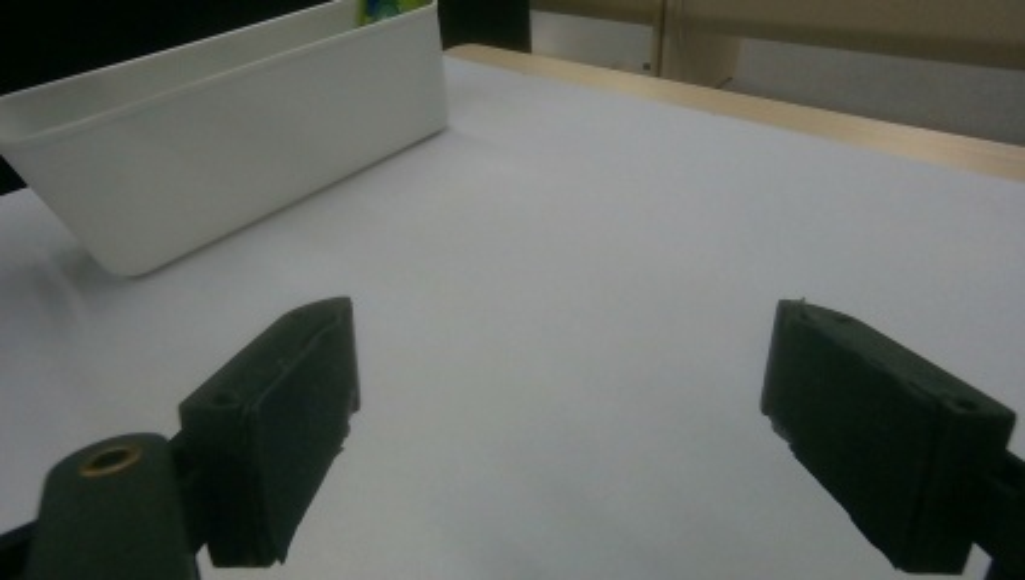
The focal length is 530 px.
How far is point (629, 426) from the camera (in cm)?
20.5
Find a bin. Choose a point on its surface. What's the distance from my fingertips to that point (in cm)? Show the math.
Where the fingertips would meet: at (552, 330), depth ≈ 11.2 cm
Bin: at (242, 146), depth ≈ 31.7 cm
Ahead = object depth − fingertip depth = 31.7 − 11.2 = 20.5 cm
Right of the fingertips ≈ -17.2 cm
Down from the fingertips ≈ -9.7 cm
Distance = √(ahead² + right² + down²) = √(20.5² + (-17.2)² + (-9.7)²) = 28.5 cm
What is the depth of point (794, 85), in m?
2.023
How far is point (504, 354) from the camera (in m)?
0.241
